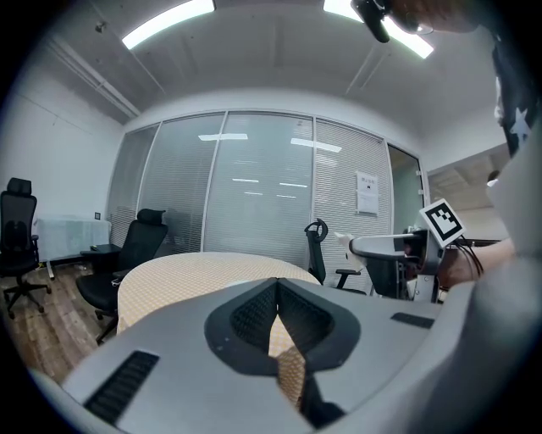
**Question:** How far does the camera sit from the point at (229, 179)?
**Answer:** ~1.27 meters

**Question:** From this vantage point, how far off is the point at (365, 228)?
**Answer:** ~1.27 meters

**Question:** Give an estimate of the distance between the point at (229, 179) and the point at (184, 121).
**Answer:** ~1.19 meters

**Question:** Quick check: how far is the point at (158, 174) from the point at (302, 224)?
**Answer:** ~1.85 meters

